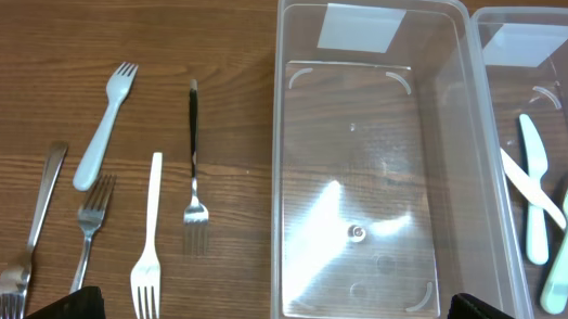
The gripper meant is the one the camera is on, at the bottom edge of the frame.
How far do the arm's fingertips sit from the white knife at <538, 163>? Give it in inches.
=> ~16.5 in
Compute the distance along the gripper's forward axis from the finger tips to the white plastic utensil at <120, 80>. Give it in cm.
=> ~33.4 cm
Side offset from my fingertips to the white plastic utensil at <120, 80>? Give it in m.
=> left 0.178 m
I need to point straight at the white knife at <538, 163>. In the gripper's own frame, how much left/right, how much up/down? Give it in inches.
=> right 11.5 in, down 3.2 in
